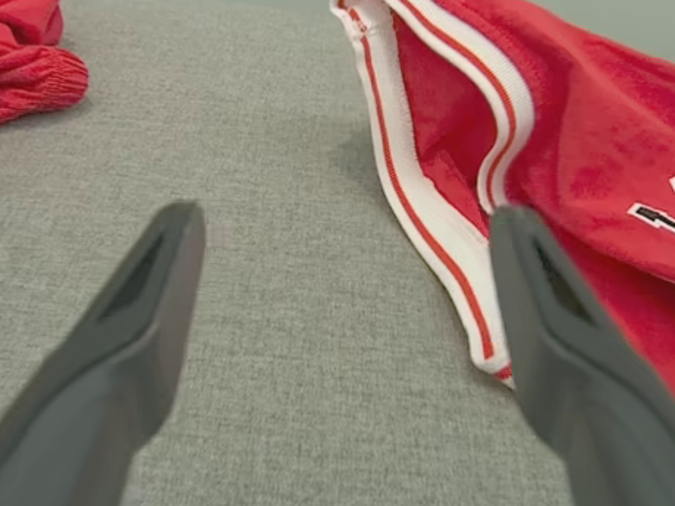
Compared with the point at [203, 141], is the point at [121, 60] farther from the camera?
=> yes
Need to know if the point at [551, 399] is further from the camera than the point at [383, 213].
=> no
Need to know the nearer one: the point at [295, 176] or the point at [217, 63].
=> the point at [295, 176]
From the camera, how far is the point at [486, 373]? No need to be exact.
=> around 23 centimetres
